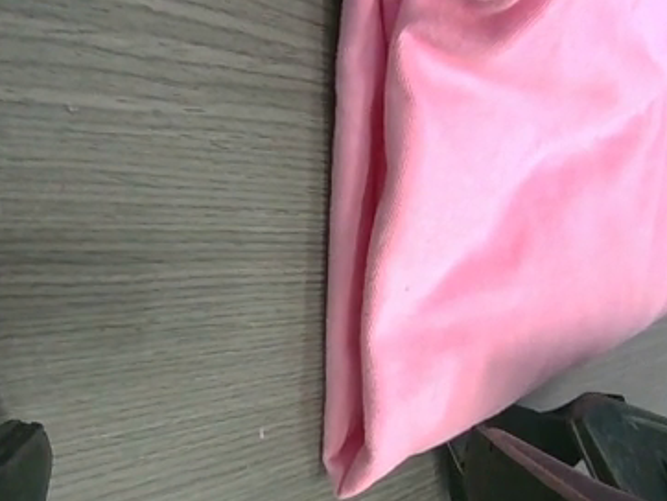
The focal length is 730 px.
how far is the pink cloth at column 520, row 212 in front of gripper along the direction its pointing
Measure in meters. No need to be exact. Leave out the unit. 0.11
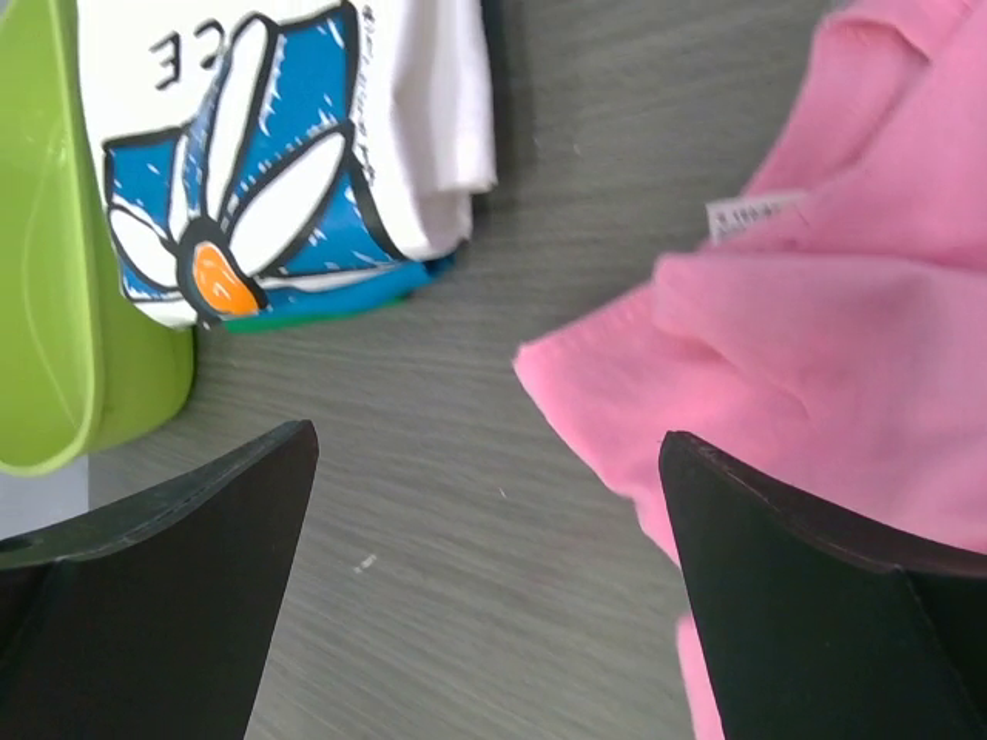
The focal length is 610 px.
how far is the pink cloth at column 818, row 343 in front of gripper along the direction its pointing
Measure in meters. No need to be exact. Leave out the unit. 0.04
